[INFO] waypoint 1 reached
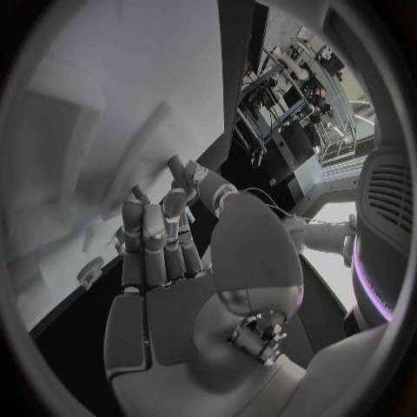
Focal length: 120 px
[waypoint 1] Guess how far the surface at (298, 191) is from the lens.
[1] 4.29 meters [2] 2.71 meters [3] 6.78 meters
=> [2] 2.71 meters
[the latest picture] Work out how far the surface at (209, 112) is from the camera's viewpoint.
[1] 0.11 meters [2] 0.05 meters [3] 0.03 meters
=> [1] 0.11 meters
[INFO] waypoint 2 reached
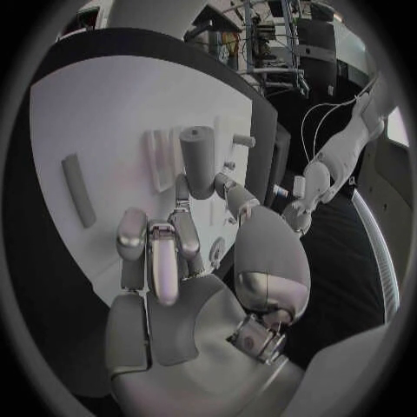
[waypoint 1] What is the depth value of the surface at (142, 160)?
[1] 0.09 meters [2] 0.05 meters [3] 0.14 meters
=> [1] 0.09 meters
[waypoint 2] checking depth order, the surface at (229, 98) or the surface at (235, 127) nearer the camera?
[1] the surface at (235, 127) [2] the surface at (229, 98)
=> [2] the surface at (229, 98)
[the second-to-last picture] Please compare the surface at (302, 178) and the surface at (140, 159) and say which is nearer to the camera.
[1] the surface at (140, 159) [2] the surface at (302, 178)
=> [1] the surface at (140, 159)
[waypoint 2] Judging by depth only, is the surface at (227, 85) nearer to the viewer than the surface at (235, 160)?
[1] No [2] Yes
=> [2] Yes
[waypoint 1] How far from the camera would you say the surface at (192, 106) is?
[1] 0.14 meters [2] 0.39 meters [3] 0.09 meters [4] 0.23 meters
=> [3] 0.09 meters
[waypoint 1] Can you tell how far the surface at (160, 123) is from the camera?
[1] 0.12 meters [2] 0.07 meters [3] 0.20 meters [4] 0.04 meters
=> [2] 0.07 meters
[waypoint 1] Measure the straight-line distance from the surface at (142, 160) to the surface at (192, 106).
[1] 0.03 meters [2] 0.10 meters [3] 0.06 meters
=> [3] 0.06 meters
